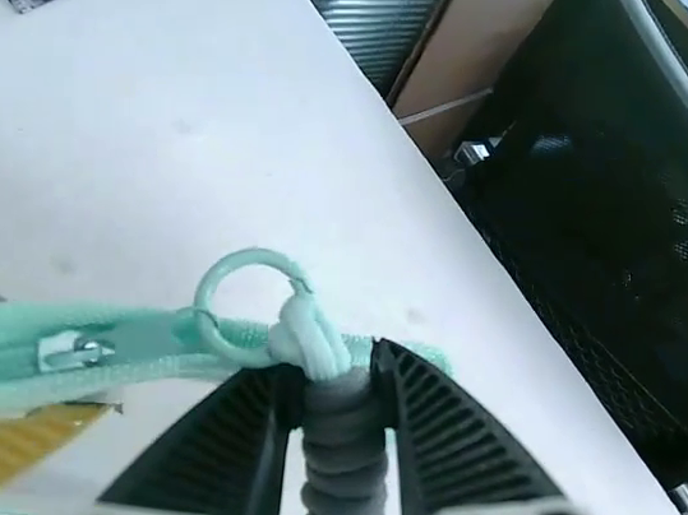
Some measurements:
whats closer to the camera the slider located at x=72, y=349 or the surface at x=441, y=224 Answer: The slider located at x=72, y=349.
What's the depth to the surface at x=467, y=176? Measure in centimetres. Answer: 67.8 cm.
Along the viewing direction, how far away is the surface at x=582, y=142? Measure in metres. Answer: 0.525 m.
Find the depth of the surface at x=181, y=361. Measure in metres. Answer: 0.137 m.
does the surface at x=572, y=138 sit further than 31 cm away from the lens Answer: Yes.
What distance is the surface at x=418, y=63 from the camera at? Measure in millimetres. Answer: 1207 mm.
